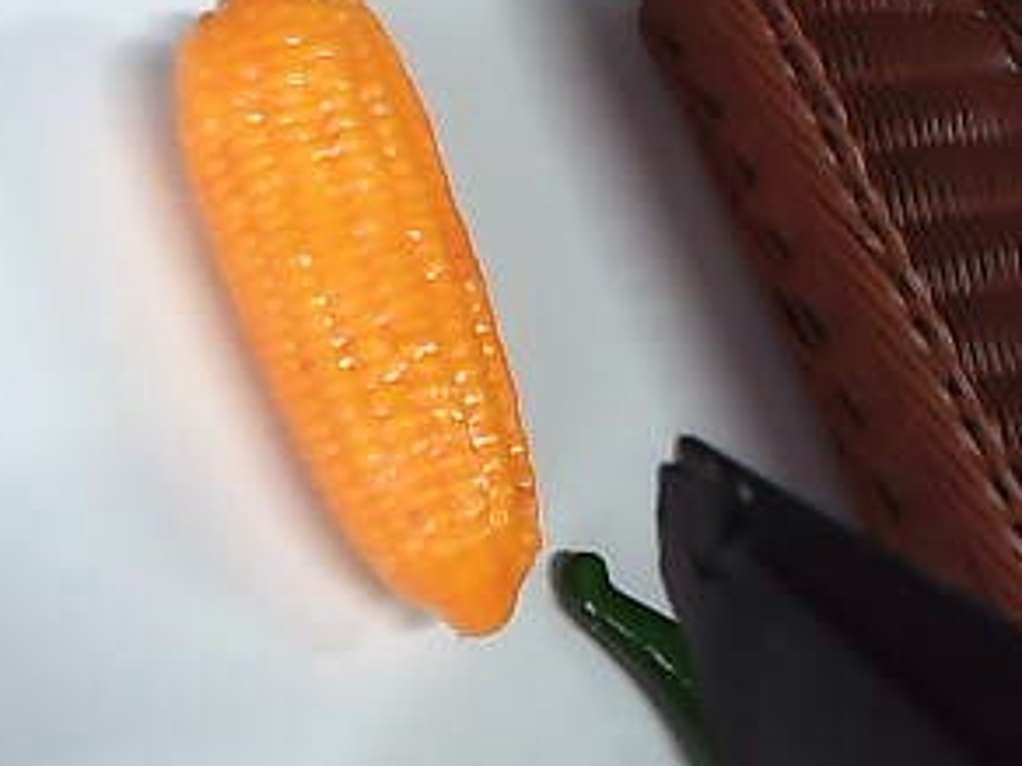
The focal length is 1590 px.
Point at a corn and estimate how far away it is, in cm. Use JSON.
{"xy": [320, 183], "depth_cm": 30.8}
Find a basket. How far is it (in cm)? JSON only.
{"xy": [1006, 131], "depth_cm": 44.5}
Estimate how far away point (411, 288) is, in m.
0.303
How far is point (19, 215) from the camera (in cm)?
33.5
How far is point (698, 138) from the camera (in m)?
0.412
